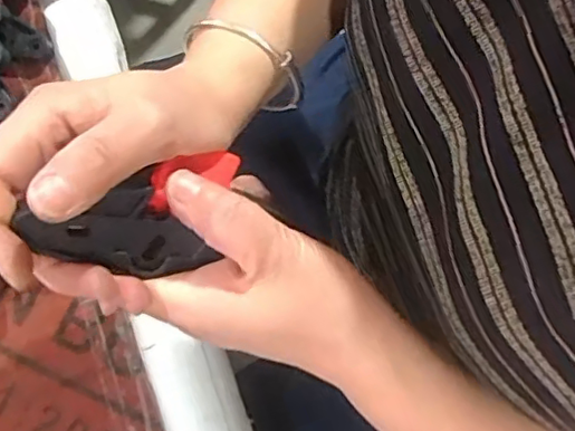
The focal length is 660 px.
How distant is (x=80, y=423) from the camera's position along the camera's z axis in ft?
1.231

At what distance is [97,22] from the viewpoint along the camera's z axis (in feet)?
1.410

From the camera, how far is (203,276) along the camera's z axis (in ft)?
0.873

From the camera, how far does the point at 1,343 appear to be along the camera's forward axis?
382mm

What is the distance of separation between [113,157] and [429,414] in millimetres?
162

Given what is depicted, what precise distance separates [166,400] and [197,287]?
0.445 feet

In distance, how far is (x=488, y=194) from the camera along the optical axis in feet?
0.782

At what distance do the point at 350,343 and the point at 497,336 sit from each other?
58mm

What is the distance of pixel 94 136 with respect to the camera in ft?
0.733

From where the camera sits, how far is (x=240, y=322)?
26.5cm

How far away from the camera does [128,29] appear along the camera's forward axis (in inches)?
46.12

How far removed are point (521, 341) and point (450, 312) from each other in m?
0.033

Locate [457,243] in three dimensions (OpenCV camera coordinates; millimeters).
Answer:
(60, 10, 246)

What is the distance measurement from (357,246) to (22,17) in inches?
10.93

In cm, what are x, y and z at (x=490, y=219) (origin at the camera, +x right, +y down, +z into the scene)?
(6.9, 0.1, 23.6)

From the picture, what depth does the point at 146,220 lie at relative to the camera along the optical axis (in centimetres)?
25.8

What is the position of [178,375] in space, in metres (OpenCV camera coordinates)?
(-0.063, 0.089, 0.370)
